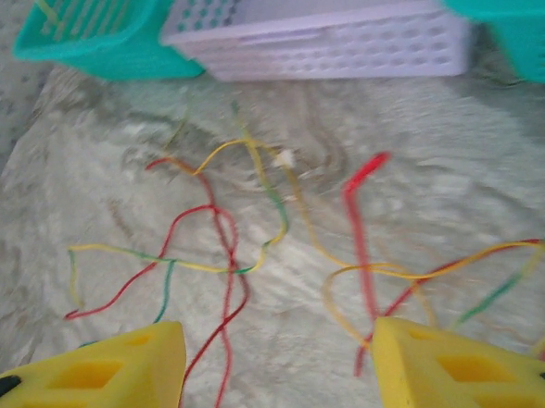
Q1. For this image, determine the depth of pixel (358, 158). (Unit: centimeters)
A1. 27.6

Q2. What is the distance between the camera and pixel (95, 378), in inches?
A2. 2.9

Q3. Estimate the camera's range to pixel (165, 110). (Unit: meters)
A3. 0.418

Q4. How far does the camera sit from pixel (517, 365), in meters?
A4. 0.065

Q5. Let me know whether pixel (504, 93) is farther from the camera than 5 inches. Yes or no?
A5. yes

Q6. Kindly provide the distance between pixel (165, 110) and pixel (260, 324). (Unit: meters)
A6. 0.272

